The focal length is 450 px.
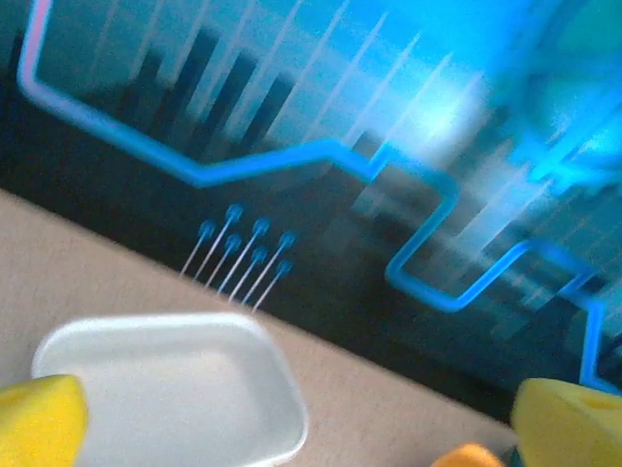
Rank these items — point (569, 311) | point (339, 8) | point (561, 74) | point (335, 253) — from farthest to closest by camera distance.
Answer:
point (569, 311)
point (335, 253)
point (561, 74)
point (339, 8)

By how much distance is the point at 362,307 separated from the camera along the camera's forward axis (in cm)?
61.8

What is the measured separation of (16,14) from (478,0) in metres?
0.439

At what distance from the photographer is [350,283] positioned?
1.956ft

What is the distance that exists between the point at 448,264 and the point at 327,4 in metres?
0.341

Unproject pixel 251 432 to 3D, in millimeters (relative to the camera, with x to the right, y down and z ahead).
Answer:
(-64, 214, 476)

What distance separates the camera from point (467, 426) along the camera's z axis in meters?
0.689

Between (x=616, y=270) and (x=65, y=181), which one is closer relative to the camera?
(x=65, y=181)

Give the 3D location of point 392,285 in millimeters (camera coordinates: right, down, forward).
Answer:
(107, 69, 598)

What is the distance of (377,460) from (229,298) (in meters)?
0.276

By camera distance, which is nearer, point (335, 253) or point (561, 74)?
point (561, 74)

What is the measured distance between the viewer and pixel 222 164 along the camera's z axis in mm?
506

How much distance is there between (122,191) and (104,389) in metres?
0.226

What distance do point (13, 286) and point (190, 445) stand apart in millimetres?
243

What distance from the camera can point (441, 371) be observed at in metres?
0.687

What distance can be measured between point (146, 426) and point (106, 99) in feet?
1.099

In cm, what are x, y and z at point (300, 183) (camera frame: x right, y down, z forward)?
(-1.3, -5.7, 51.9)

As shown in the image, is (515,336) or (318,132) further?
(515,336)

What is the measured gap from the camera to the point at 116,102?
468 millimetres

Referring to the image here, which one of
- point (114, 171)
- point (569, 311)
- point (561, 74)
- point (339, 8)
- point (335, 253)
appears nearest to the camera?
point (339, 8)

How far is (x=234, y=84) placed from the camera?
0.457 meters

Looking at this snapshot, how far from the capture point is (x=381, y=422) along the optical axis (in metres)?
0.596

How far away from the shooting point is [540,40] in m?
0.432
